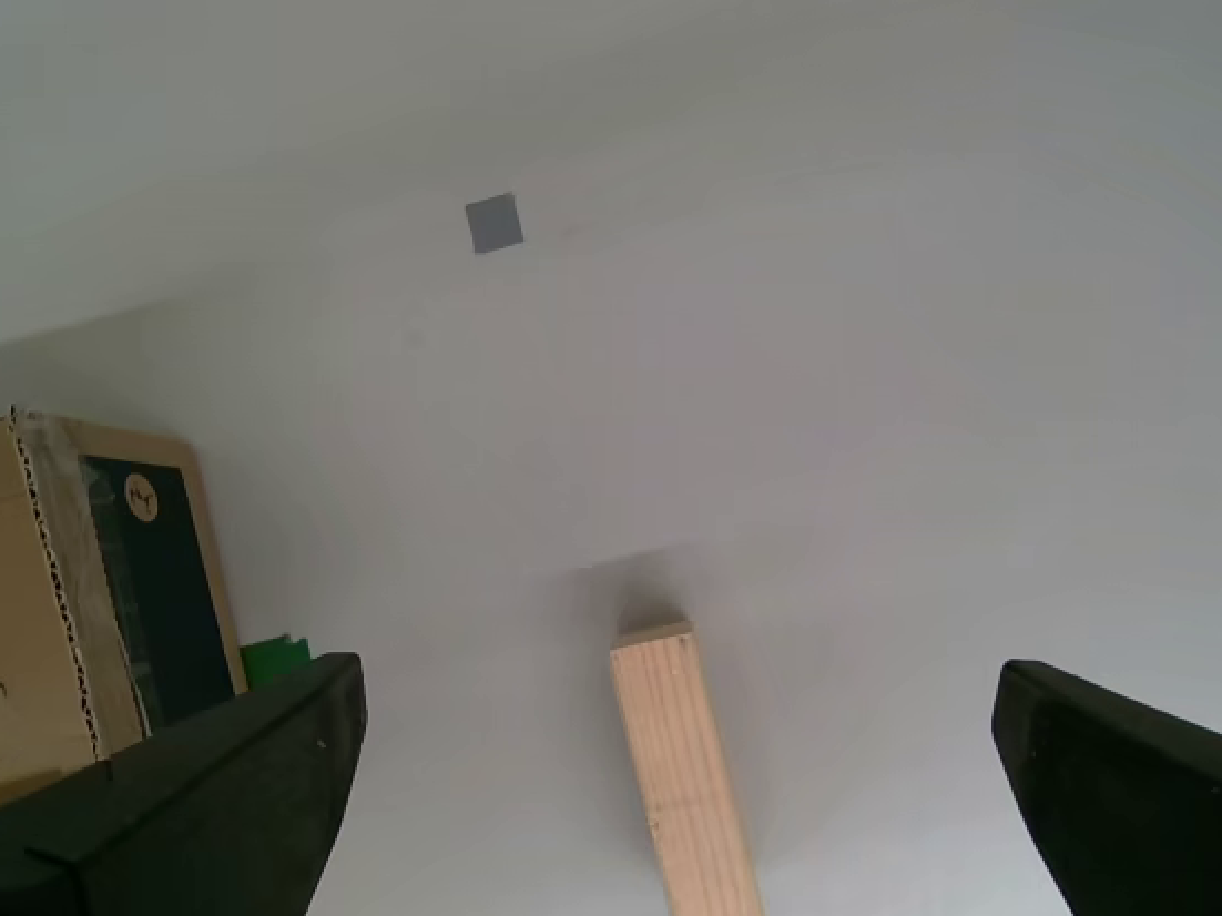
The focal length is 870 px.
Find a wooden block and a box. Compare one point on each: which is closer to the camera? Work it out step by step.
Wooden block: pixel (713, 892), depth: about 35.0 cm
Box: pixel (43, 537), depth: about 29.2 cm
Compare the depths: 29.2 < 35.0
Answer: box
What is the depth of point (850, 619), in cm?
40.8
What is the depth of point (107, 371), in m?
0.43
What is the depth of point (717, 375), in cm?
41.1
